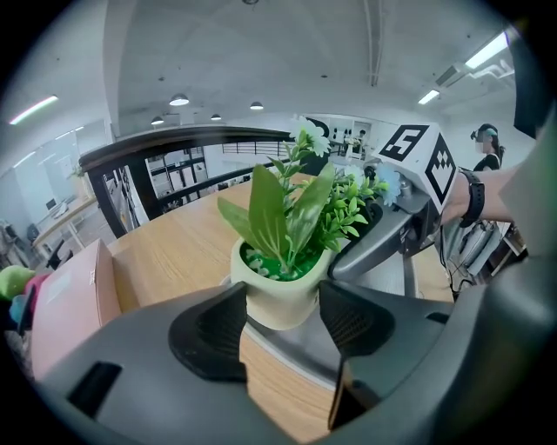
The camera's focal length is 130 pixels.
[INFO] the surface at (x=221, y=116)–the surface at (x=218, y=123) distance: 0.471 meters
[INFO] the surface at (x=227, y=241) camera depth: 0.278 meters
[INFO] the surface at (x=196, y=257) z distance from camera: 0.232 meters
[INFO] Distance (the surface at (x=172, y=284), the surface at (x=222, y=107)): 8.193 meters
[INFO] camera range to the surface at (x=218, y=123): 5.909 meters
[INFO] far object the surface at (x=221, y=116) vs the surface at (x=172, y=284): The surface at (x=221, y=116)
